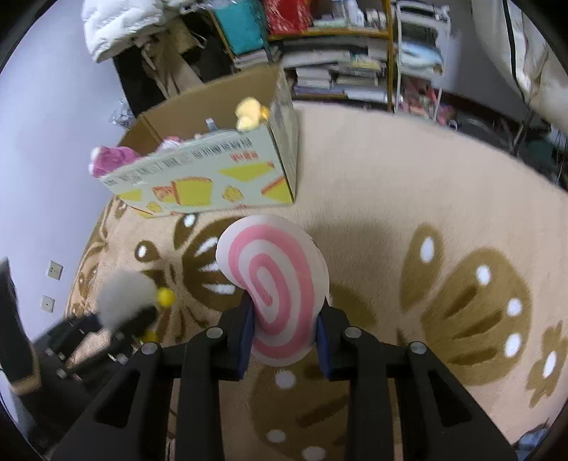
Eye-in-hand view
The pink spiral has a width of 4 cm.
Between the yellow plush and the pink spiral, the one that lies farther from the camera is the yellow plush.
